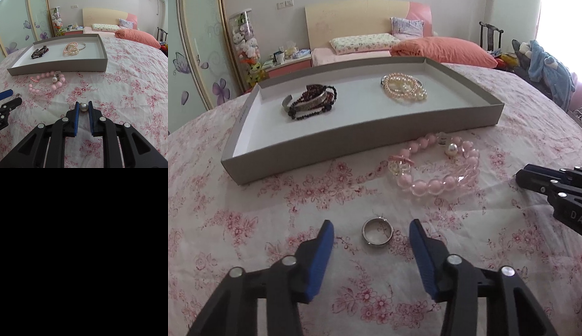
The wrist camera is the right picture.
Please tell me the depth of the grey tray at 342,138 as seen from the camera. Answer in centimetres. 15.7
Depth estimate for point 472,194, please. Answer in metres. 0.146
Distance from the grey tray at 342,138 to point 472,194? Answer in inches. 4.8
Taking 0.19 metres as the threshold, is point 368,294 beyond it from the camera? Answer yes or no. No.
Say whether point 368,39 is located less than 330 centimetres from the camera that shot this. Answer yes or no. Yes.
